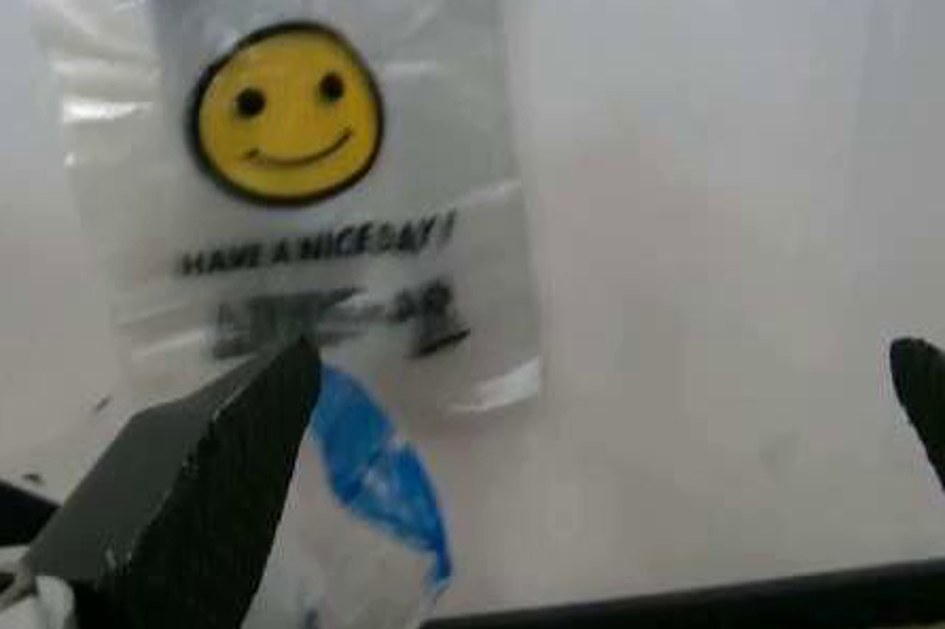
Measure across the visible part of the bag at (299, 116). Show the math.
True size ≈ 29.3 cm
Edge pixels: (66, 141), (504, 95)
Apparent size = √((504 − 66)² + (141 − 95)²) = 440 px
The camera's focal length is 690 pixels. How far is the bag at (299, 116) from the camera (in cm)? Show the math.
Depth = focal length × true size ÷ apparent size = 690 × 29.3 ÷ 440 = 45.9 cm
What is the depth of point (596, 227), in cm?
49.8
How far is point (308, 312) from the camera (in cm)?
49.9
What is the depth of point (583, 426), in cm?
55.6
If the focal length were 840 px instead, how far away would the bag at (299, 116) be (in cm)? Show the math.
Depth = focal length × true size ÷ apparent size = 840 × 29.3 ÷ 440 = 55.9 cm
